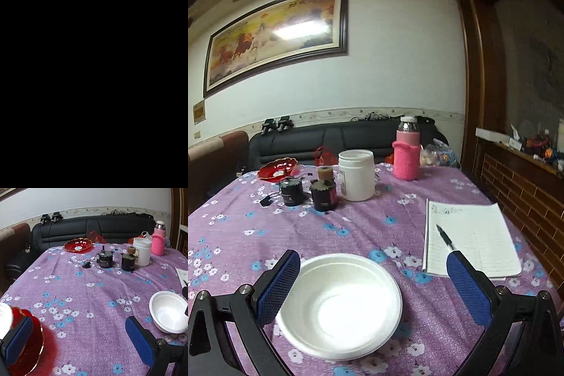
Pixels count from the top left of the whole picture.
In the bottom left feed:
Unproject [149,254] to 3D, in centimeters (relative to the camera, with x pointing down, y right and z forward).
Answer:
(-11.7, 24.6, 46.0)

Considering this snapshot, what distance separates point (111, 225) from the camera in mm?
1368

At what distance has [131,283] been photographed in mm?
391

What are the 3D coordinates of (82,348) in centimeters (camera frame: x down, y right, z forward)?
(14.3, -2.2, 22.2)

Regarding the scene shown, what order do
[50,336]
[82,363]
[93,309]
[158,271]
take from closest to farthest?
[82,363] → [50,336] → [93,309] → [158,271]

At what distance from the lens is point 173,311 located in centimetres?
27.3

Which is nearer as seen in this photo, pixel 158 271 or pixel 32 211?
pixel 158 271

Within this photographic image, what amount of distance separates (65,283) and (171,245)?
1.71 meters

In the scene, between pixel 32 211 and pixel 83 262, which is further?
pixel 32 211

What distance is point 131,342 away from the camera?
225mm

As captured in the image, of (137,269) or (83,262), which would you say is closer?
(137,269)

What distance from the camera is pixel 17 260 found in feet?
3.86

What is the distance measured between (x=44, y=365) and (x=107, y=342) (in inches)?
5.77

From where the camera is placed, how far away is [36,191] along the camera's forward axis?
1.23 metres

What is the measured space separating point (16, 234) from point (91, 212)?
44.06 inches

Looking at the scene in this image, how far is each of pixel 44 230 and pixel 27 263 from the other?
0.53 m

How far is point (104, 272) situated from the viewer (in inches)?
17.73

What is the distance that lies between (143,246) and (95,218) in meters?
1.20

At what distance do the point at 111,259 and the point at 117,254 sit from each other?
0.12 metres

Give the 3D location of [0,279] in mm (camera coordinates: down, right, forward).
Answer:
(-33, -1116, 1063)

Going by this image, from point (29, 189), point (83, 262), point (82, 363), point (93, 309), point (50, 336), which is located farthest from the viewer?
point (29, 189)

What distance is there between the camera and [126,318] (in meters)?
0.28

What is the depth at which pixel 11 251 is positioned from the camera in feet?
3.94
